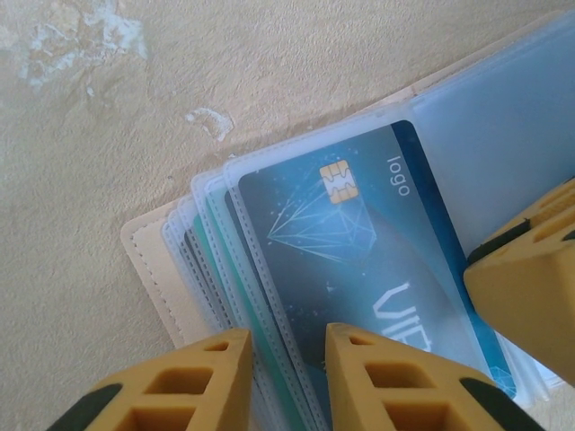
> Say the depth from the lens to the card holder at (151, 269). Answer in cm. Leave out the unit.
10.7
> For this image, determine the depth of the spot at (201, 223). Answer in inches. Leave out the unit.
3.9
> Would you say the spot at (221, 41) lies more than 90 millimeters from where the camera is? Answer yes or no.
yes
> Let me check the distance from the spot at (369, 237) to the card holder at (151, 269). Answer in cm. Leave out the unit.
6.6
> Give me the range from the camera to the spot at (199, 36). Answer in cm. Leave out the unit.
11.6
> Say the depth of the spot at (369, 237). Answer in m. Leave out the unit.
0.098
